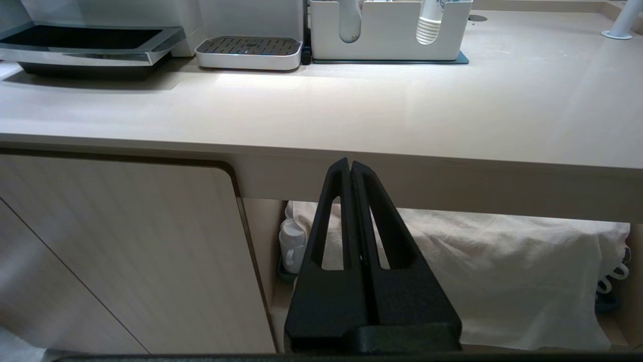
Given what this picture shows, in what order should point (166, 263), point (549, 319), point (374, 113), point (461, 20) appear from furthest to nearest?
point (549, 319) > point (166, 263) > point (461, 20) > point (374, 113)

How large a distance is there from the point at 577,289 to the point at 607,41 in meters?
0.533

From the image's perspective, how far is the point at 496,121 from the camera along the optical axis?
1.529ft

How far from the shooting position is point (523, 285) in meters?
0.712

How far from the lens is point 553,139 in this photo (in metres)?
0.434

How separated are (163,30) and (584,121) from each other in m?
0.695

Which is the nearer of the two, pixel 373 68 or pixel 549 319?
pixel 373 68

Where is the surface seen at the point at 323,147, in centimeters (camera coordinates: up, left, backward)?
(4.9, -0.5, -41.8)

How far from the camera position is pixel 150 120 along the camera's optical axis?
18.42 inches

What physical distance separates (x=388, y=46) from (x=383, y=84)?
9.9cm

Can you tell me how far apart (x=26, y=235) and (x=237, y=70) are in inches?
19.93

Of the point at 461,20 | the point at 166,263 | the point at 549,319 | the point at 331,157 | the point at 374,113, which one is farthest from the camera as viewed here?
the point at 549,319

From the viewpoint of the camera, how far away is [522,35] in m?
0.739

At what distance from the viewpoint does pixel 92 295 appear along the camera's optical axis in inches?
30.57

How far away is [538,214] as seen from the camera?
0.458 metres

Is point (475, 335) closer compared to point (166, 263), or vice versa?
point (166, 263)

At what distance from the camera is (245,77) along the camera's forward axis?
572 mm

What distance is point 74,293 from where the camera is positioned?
78.2 cm

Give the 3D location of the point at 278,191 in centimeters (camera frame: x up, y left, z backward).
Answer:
(-0.8, 6.0, -48.1)

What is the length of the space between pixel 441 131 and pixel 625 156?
8.74 inches

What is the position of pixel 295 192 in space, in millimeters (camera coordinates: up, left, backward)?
(-10, 35, -478)

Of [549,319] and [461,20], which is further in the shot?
[549,319]

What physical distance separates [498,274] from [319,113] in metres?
0.541
